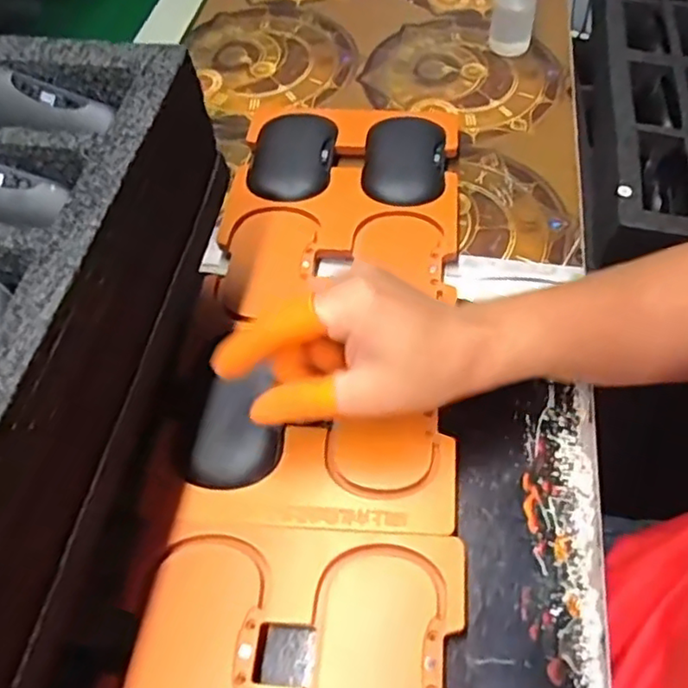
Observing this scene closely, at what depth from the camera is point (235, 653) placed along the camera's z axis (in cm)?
29.4

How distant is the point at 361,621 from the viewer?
295 millimetres

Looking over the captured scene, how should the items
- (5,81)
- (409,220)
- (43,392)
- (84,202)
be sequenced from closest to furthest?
1. (43,392)
2. (84,202)
3. (5,81)
4. (409,220)

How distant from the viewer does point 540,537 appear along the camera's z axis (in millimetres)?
320

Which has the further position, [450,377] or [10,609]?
[450,377]

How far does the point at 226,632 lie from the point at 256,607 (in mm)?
15

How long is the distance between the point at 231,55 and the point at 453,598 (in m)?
0.464

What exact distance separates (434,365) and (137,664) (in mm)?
178

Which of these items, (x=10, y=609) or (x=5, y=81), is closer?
(x=10, y=609)

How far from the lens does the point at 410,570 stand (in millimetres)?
302

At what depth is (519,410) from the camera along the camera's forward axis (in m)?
0.354

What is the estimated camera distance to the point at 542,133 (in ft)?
1.491

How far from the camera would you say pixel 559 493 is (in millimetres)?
328

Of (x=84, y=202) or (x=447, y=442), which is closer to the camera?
(x=84, y=202)

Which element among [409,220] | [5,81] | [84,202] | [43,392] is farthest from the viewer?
[409,220]

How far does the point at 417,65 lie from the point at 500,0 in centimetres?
8.4

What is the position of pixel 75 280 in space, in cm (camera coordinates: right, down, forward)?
(-8.8, -2.2, 21.8)

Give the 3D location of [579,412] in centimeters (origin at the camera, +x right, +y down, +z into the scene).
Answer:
(13.3, 3.7, 34.9)

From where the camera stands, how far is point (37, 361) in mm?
205

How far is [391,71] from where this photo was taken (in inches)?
20.12

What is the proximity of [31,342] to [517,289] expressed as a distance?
0.281 meters

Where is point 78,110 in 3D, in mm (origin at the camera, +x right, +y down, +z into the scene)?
(-117, -105, 283)

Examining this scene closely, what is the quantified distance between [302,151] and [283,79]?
11.4cm
